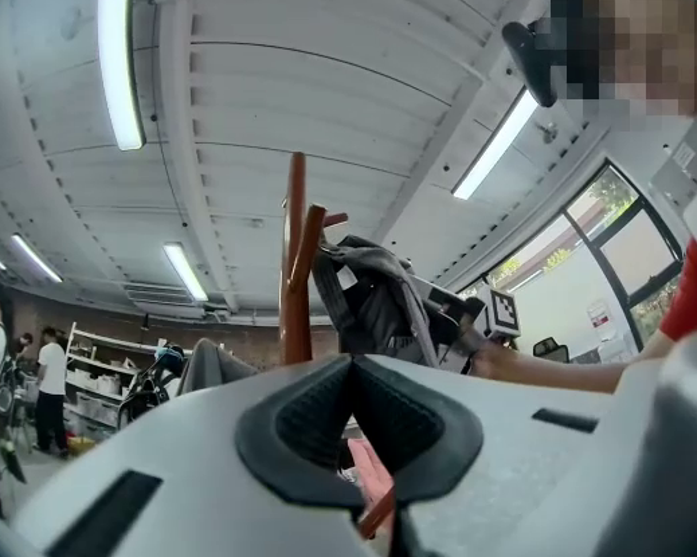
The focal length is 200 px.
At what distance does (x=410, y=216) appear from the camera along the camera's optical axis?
7.107 ft

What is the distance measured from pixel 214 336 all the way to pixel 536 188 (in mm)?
5441

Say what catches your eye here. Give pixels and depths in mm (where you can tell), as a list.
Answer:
- cap [374, 301]
- pole [296, 267]: 213 mm

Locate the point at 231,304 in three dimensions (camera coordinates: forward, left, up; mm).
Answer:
(3112, 1927, -446)

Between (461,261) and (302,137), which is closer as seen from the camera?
(302,137)

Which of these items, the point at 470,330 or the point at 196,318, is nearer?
the point at 470,330

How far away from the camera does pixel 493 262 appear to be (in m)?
2.87

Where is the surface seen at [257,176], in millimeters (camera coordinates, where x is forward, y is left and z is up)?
(1501, 776, 848)

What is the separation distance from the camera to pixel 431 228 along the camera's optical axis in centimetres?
240.4

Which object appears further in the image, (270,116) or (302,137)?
(302,137)

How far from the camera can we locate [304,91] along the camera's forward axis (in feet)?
3.27

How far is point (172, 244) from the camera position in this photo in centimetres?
154.3

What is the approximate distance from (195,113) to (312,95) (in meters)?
0.84

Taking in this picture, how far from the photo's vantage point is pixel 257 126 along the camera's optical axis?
3.763ft

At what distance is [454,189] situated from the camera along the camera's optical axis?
1469 mm

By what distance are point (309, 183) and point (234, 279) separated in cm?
201.0

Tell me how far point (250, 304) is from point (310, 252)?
3639mm

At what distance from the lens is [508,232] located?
2390 mm
